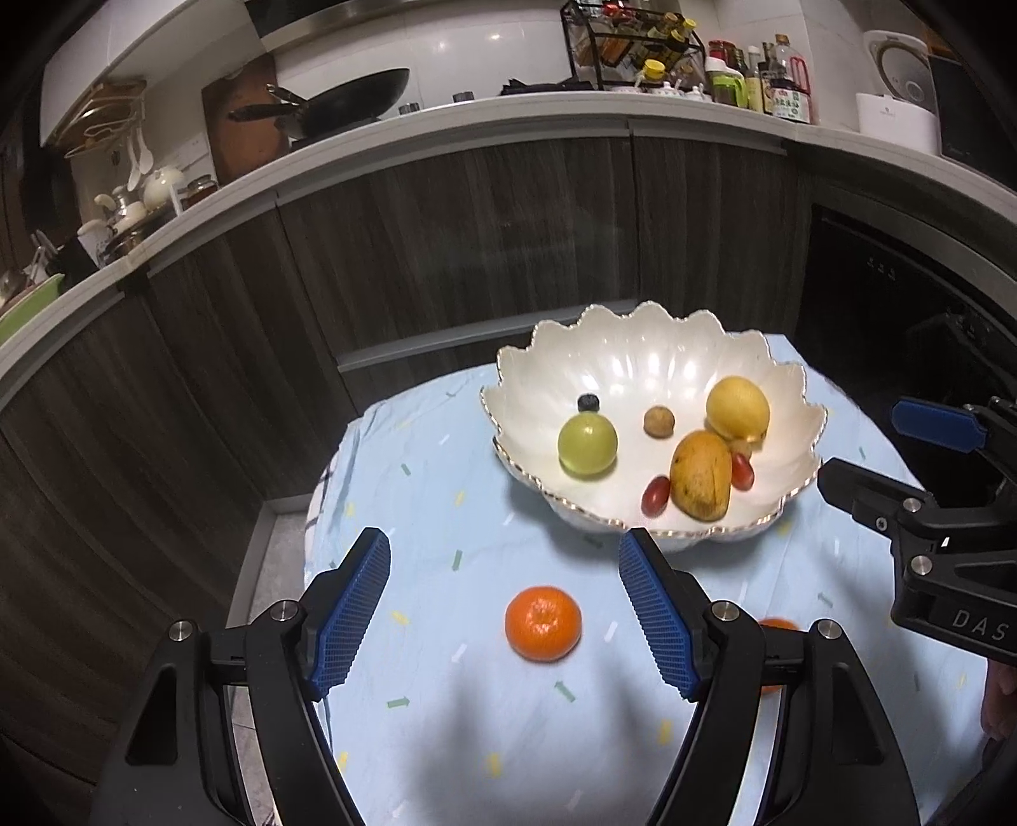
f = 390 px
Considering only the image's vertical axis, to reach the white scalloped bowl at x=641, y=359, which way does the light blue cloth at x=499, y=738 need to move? Up
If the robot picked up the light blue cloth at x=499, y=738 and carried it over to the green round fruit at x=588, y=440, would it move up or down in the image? Up
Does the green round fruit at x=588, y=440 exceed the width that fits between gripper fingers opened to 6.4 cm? No
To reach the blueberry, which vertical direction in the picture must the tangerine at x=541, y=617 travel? Up
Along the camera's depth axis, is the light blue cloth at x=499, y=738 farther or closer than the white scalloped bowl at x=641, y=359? Closer
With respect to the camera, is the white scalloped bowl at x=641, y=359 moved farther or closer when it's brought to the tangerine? Closer
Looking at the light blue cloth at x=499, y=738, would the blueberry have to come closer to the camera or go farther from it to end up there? Closer
